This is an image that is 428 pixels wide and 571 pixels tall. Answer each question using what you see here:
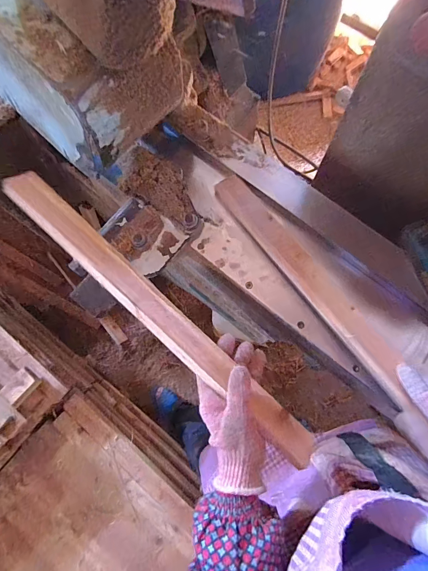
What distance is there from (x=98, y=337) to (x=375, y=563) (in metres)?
1.219

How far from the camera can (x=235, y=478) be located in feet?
1.178

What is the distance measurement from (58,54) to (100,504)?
884mm

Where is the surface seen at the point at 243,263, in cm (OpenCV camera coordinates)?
(5.0, -3.6, 53.0)

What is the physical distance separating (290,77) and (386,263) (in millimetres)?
1555

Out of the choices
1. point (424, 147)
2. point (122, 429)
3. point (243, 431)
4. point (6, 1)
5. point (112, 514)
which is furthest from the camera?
point (122, 429)

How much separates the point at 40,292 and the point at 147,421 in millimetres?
724

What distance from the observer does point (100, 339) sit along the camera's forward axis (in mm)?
1309

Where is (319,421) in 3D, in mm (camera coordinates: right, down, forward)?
(405, 519, 1252)

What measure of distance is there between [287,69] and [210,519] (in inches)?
74.51

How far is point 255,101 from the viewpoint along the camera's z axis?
2.940ft

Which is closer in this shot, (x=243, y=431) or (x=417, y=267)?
(x=243, y=431)

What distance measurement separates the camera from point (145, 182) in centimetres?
53.5

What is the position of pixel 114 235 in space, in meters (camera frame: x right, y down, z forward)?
(-0.152, -0.077, 0.506)

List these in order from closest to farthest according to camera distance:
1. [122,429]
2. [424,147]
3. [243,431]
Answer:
[243,431] < [424,147] < [122,429]

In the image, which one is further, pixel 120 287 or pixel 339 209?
pixel 339 209

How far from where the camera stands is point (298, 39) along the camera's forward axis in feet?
5.045

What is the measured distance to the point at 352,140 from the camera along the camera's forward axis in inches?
20.46

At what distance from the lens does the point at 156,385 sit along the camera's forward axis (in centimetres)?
133.7

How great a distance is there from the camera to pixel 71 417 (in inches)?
32.54

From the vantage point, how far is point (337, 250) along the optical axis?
528 mm

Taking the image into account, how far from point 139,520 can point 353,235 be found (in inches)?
30.82

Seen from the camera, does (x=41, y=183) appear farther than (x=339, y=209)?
No
